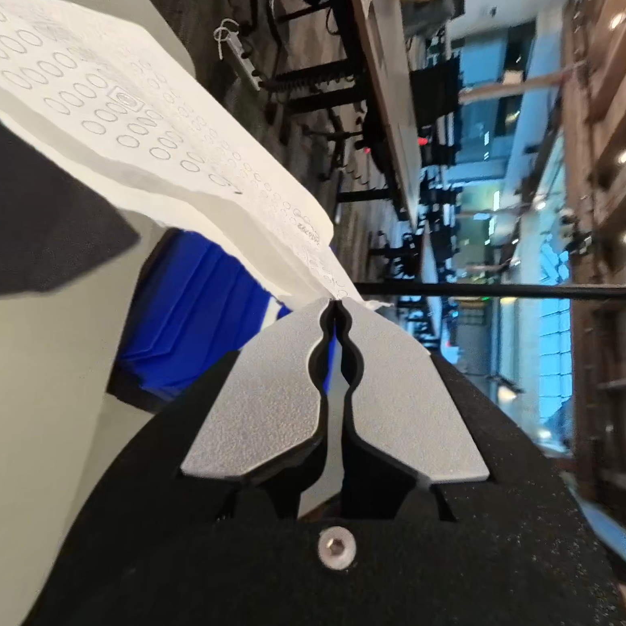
### If I'm looking through this camera, how far away is the spot at (273, 224)?
About 13.5 cm

### If I'm looking through this camera, how far away is the spot at (230, 156)?
About 15.0 cm

### If I'm looking through this camera, how far away is the spot at (95, 132)?
About 11.2 cm

### If I'm looking through this camera, how far away is the spot at (119, 245)?
About 36.3 cm

### If I'm looking through this camera, how far away is the spot at (88, 422)?
About 33.9 cm

